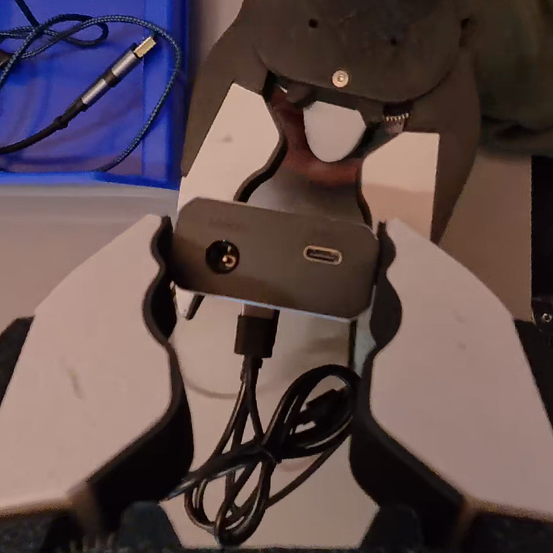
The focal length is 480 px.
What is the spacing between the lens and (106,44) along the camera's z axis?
302 mm

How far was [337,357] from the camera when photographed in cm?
29.9

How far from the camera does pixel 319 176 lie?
0.22 m

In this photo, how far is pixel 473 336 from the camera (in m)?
0.09

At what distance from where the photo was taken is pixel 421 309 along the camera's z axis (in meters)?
0.09

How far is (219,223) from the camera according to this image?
12.0 centimetres

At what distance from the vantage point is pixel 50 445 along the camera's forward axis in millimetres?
68
